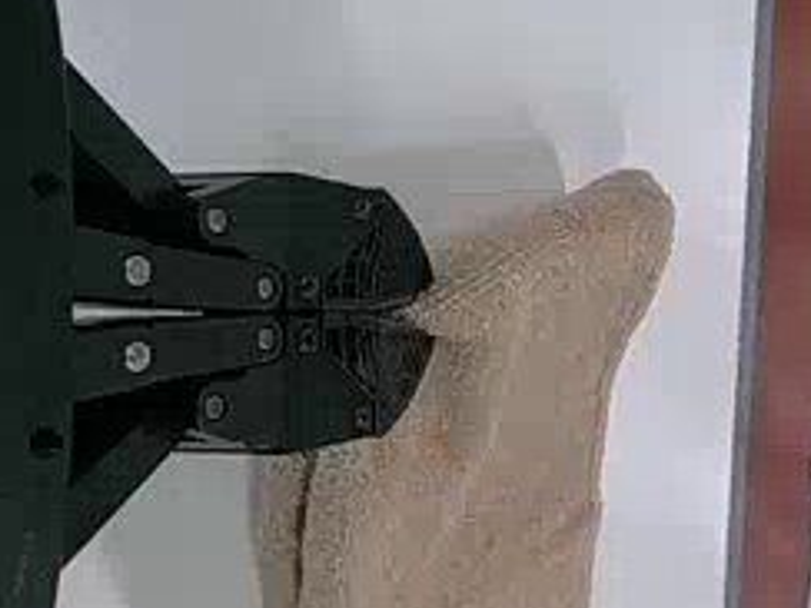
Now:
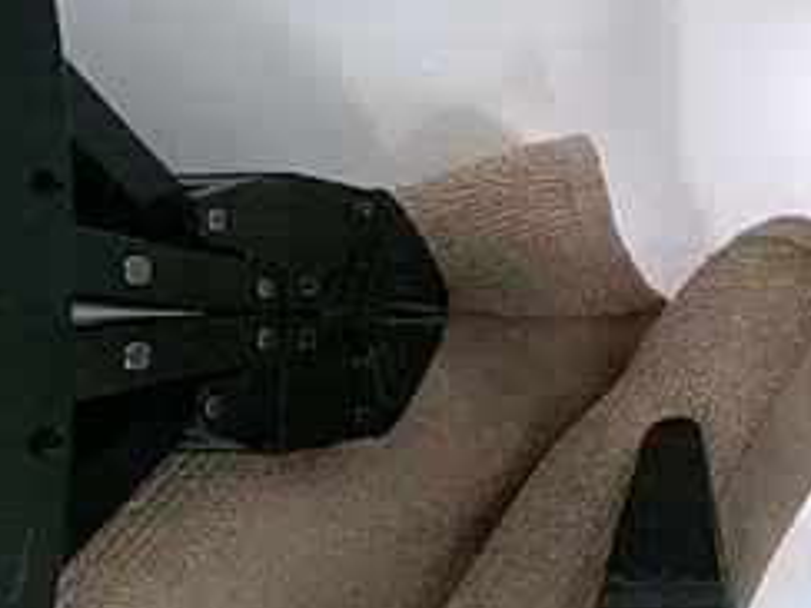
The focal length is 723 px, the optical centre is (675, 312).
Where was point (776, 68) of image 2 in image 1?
[640, 85]
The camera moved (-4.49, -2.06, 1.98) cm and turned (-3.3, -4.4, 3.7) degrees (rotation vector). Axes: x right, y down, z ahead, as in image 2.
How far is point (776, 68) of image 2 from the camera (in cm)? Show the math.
Match in image 1: (640, 85)
Lens distortion: small
With the camera's turn undone = (640, 85) rotated by (3.3, 4.4, -3.7) degrees = (679, 40)
Disparity in x = 679 − 776 = -97 px
Pixels from centre = 679 − 675 = 4 px
Depth = (focal length × move right − pixels from centre × move ahead) / disparity = (723 × (-4.49) − 4 × 1.98) / (-97) = (-3246.27 − 7.92) / (-97) = -3254.19 / (-97) = 33.5 cm
